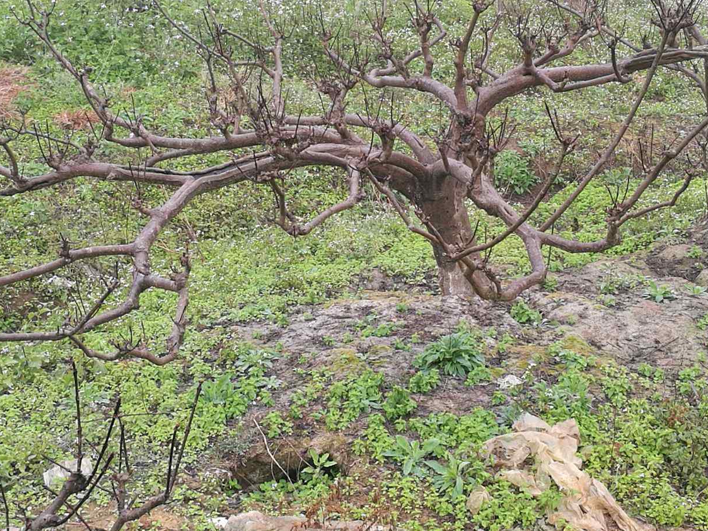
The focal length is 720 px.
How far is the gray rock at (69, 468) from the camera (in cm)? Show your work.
Opposite edges: (42, 479), (92, 463)
True span ~ 29.5 cm
Apparent span = sqrt((92 - 42)**2 + (479 - 463)**2) = 52 px
Distance from the camera = focal length * true span / apparent span = 720 * 29.5 / 52 = 408.5 cm
